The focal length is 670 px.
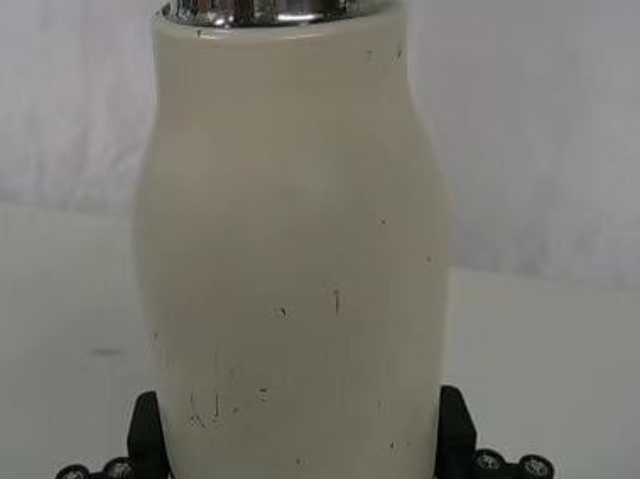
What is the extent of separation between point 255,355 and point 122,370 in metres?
0.284

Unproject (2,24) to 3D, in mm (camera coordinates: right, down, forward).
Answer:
(-287, -194, 570)

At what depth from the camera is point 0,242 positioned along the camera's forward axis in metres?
0.526

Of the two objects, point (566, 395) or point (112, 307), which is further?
point (112, 307)

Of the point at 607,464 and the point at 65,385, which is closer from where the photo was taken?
the point at 607,464

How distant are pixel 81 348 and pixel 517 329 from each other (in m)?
0.270

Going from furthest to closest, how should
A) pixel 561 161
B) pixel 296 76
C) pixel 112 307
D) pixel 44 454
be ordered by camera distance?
1. pixel 561 161
2. pixel 112 307
3. pixel 44 454
4. pixel 296 76

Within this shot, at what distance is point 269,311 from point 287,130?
32mm

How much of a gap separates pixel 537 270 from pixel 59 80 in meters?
0.439

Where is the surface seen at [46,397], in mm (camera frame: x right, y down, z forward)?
(-150, 87, 360)

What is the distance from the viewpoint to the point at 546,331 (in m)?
0.429

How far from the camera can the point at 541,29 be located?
0.458 m

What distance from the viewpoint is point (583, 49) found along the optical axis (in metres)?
0.457

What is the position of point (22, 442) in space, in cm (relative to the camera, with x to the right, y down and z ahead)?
(-14.8, 10.2, 32.8)

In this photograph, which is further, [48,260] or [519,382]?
[48,260]

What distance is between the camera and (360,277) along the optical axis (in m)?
0.120

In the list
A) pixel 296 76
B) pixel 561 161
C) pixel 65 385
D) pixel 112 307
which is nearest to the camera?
pixel 296 76

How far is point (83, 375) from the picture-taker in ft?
1.238

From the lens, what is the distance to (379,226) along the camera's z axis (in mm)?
119

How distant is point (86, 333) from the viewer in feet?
1.364

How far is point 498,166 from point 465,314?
0.126 metres

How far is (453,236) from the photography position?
540 millimetres

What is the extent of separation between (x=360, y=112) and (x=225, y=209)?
1.12 inches
